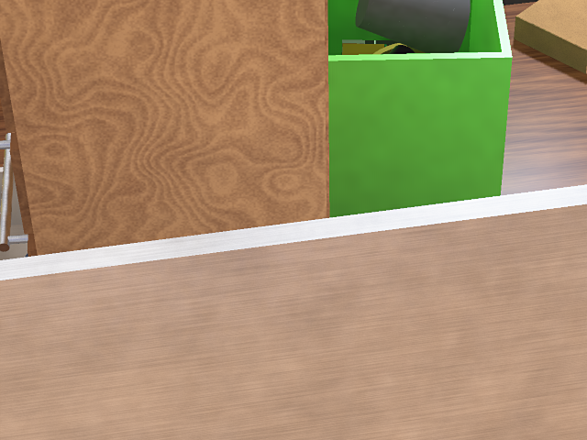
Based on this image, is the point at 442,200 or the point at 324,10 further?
the point at 442,200

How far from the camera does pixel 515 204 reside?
115.1cm

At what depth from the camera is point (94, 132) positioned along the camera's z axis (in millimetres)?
1359

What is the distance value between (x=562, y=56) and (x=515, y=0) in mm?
365

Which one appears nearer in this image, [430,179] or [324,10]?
[324,10]

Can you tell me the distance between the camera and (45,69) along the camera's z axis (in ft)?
4.304

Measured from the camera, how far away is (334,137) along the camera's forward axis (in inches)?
69.11

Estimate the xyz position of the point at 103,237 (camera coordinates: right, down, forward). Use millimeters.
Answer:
(-167, 16, 1438)

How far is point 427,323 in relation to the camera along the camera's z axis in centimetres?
120.3

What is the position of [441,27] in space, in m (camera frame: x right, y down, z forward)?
(0.161, -0.208, 1.776)

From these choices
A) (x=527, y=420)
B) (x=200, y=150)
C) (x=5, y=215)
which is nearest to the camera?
(x=527, y=420)

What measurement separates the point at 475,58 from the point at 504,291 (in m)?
0.540

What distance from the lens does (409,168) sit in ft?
5.857

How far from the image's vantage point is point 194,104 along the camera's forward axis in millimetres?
1349

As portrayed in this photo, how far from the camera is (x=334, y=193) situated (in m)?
1.809

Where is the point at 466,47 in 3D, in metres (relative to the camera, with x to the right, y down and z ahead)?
(0.215, -0.215, 2.034)

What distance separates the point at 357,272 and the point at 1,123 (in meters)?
0.925

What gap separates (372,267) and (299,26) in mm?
246

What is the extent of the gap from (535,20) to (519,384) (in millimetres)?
881

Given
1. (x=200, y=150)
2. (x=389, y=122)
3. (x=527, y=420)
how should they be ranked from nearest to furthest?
(x=527, y=420) < (x=200, y=150) < (x=389, y=122)

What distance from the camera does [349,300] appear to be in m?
1.173

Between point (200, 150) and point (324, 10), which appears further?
point (200, 150)

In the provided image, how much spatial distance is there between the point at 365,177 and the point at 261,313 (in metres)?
0.645
